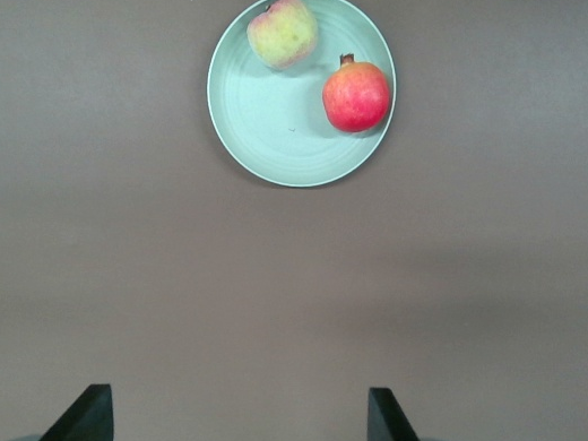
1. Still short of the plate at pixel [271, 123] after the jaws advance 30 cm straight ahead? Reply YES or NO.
YES
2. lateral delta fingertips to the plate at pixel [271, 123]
Right by 0.013 m
